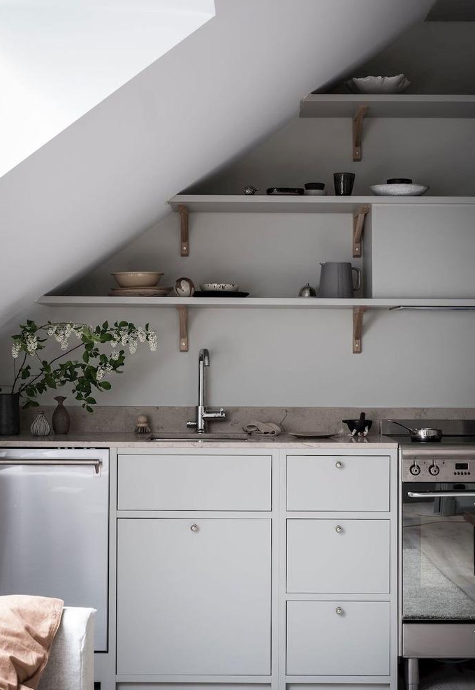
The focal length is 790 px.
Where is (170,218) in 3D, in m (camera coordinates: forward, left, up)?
(3.60, 0.30, 0.58)

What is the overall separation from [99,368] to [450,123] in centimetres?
195

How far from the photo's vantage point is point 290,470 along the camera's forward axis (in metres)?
3.00

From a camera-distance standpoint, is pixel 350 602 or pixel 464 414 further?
pixel 464 414

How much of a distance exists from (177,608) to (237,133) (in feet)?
5.96

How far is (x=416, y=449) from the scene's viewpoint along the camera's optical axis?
2.97 meters

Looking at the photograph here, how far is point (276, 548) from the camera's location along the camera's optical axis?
298 cm

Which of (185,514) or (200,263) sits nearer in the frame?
(185,514)

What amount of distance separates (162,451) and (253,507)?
408 millimetres

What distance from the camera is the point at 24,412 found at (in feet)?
11.7

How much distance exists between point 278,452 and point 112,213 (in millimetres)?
1083

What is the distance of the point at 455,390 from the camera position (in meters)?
3.58

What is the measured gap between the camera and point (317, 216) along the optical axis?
361 centimetres

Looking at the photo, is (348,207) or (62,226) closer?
(62,226)

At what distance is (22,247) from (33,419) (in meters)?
1.27

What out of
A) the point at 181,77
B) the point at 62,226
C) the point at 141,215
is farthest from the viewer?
the point at 141,215

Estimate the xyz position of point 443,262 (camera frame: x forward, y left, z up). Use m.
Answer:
(3.30, -0.87, 0.35)

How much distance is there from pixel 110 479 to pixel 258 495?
57 cm

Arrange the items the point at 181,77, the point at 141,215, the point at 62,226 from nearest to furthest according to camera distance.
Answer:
the point at 181,77 < the point at 62,226 < the point at 141,215

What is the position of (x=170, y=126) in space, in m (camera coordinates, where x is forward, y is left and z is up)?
(2.41, 0.21, 0.67)

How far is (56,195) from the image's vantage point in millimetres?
2293

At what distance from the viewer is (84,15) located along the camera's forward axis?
1.83m

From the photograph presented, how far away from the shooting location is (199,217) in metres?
3.61
